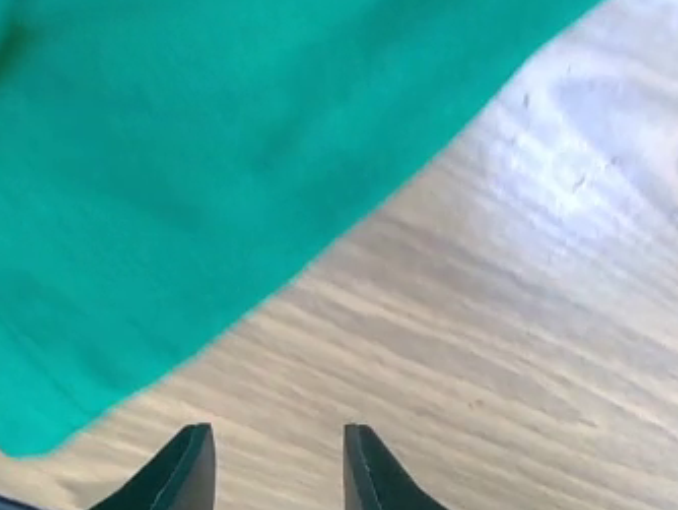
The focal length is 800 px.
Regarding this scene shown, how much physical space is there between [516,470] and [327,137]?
123 millimetres

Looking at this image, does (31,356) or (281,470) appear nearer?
(31,356)

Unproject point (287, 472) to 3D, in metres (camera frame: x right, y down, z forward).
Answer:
(-0.016, 0.066, 0.236)

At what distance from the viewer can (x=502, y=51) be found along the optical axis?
16.6 centimetres

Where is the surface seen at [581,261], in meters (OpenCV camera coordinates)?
(0.060, 0.002, 0.199)

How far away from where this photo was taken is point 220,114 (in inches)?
6.87

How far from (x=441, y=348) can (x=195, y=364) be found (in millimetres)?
66

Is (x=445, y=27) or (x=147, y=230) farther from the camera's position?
(x=147, y=230)

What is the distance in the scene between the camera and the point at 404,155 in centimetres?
17.9

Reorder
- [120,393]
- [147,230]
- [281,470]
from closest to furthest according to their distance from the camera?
[147,230], [120,393], [281,470]

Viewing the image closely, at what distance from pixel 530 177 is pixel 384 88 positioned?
4.2cm

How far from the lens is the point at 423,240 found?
0.640 ft

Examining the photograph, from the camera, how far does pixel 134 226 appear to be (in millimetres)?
188

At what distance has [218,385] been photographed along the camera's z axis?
21.7cm

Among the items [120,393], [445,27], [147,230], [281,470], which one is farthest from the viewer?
[281,470]

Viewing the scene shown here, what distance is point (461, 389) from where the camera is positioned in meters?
0.220

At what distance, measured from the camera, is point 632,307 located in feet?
0.680

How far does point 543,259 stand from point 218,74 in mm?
89

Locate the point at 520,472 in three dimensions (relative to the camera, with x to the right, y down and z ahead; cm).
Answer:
(5.5, 6.6, 23.9)

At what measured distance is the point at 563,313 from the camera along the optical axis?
0.208m

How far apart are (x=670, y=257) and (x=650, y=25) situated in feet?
0.192

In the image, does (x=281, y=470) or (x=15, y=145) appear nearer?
(x=15, y=145)

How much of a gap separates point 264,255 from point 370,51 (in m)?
0.054
